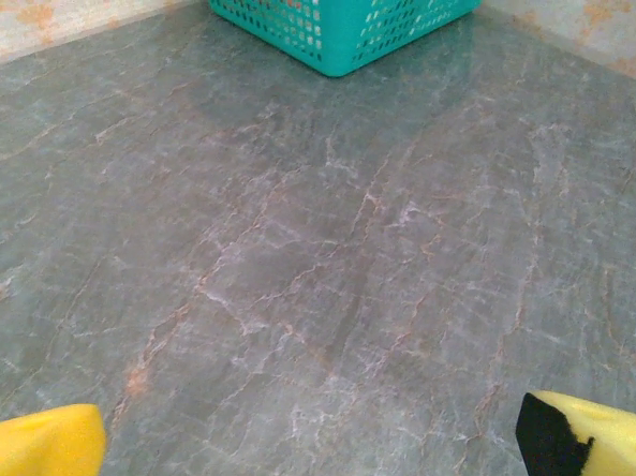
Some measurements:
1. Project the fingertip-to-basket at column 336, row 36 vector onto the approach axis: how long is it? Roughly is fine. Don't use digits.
Three hundred forty-one millimetres
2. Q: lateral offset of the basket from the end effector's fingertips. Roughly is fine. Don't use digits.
Twenty-two millimetres to the right
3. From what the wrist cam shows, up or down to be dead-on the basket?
Up
